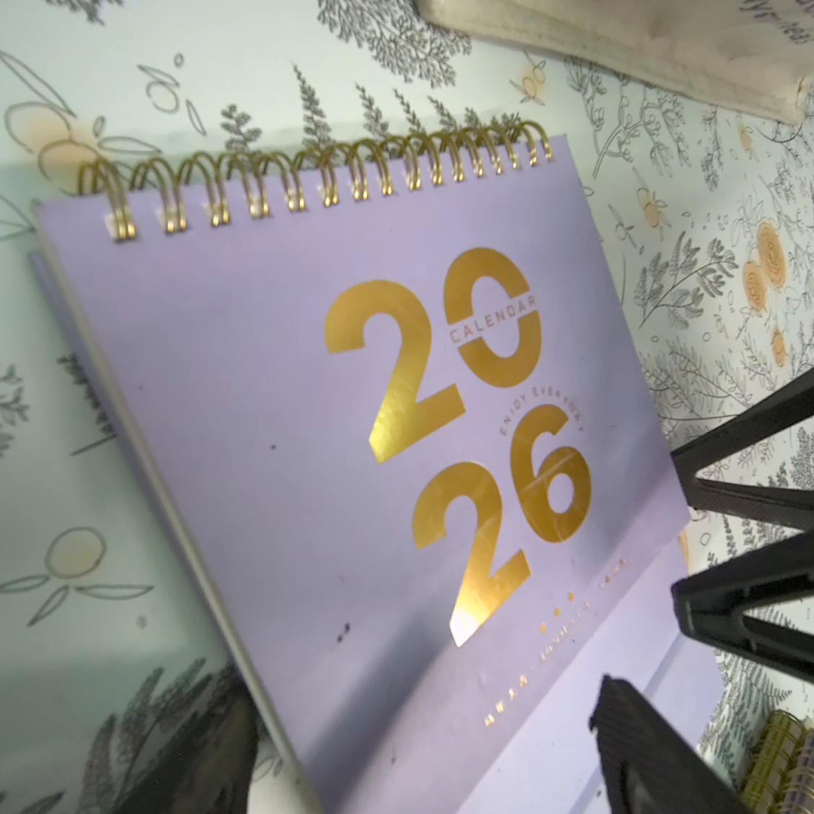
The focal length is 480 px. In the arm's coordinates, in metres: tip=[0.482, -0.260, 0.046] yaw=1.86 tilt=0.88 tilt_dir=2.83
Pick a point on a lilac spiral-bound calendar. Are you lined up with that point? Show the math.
Lilac spiral-bound calendar: at (369, 381)
Spot straight below the gripper: (399, 691)
Offset right in the image ≈ -0.011 m
Offset up in the image ≈ 0.062 m
Image right, in the arm's axes = (cos(yaw), sin(yaw)) = (cos(1.86), sin(1.86)) = (-0.285, 0.958)
Image up, in the arm's axes = (-sin(yaw), cos(yaw)) = (-0.958, -0.285)
Move = offset right × image right + offset up × image up = -0.011 × (-0.285, 0.958) + 0.062 × (-0.958, -0.285) = (-0.056, -0.028) m
Goal = tip + move = (0.482, -0.260) + (-0.056, -0.028) = (0.426, -0.288) m
Distance to move = √((-0.056)² + (-0.028)²) = 0.063 m
Lined up (within 0.02 m)? 0.063 ≥ 0.02, so no
